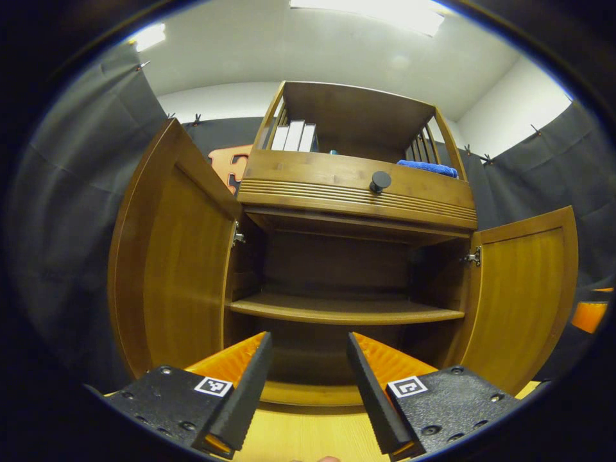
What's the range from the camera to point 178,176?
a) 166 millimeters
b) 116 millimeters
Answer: a)
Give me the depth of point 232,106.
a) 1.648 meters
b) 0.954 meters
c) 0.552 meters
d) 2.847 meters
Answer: a)
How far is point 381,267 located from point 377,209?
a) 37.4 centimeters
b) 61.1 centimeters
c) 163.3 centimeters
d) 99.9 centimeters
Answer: a)
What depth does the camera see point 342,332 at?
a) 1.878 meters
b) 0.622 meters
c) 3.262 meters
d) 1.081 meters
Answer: b)
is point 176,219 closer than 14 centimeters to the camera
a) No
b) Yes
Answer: a)
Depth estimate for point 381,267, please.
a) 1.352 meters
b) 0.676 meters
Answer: b)
